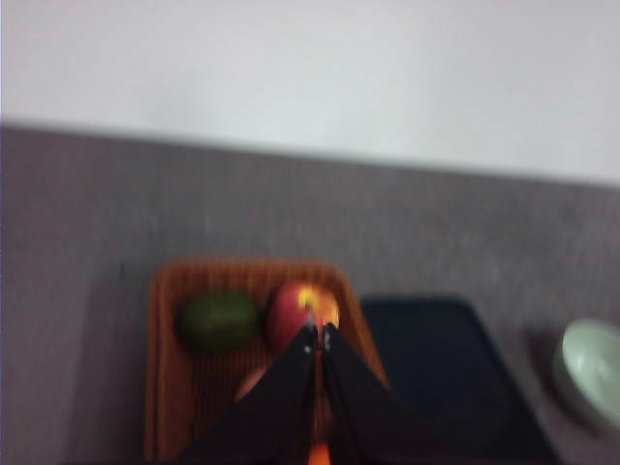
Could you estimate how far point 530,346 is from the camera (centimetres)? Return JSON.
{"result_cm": 58.2}
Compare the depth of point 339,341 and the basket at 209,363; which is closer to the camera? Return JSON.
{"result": "point 339,341"}
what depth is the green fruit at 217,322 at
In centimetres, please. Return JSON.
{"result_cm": 40.8}
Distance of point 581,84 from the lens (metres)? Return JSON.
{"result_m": 0.836}
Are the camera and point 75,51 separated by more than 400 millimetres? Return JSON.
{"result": true}
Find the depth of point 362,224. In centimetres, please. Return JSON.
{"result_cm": 69.4}
